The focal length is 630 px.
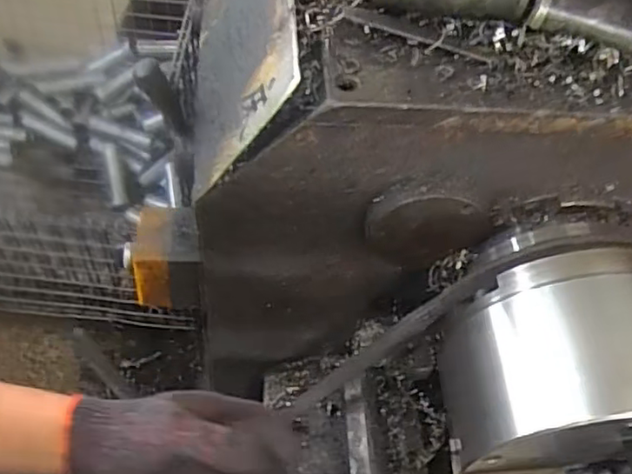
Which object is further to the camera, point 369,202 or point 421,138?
point 369,202

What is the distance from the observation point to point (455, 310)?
0.49 meters

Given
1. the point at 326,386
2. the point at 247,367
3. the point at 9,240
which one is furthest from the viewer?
the point at 9,240

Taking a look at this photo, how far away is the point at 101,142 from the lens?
168.2 centimetres

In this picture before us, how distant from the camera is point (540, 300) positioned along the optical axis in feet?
1.42

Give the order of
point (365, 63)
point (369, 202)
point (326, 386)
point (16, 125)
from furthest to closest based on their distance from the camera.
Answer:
1. point (16, 125)
2. point (326, 386)
3. point (369, 202)
4. point (365, 63)

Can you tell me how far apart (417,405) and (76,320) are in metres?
0.99

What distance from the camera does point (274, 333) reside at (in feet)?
2.13

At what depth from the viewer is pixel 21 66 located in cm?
167.3

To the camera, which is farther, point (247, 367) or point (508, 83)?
point (247, 367)

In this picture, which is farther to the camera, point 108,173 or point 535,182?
point 108,173

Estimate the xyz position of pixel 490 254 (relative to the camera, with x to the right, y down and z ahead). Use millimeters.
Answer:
(137, 14, 498)

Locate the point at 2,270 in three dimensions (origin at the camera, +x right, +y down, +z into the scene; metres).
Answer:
(-0.649, 0.070, 1.270)

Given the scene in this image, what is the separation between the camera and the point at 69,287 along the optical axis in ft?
4.31

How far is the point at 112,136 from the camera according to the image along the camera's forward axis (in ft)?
5.51

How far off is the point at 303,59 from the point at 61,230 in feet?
2.85

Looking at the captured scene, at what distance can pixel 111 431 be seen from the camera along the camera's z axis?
0.42m

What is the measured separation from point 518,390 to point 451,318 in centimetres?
9.6

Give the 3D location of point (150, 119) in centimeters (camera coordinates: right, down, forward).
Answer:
(-44.4, -31.4, 167.4)

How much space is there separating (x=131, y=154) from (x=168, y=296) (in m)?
1.15

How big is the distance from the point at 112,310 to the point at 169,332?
14.3 cm

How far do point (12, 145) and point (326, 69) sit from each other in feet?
4.78

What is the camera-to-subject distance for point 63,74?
5.551ft
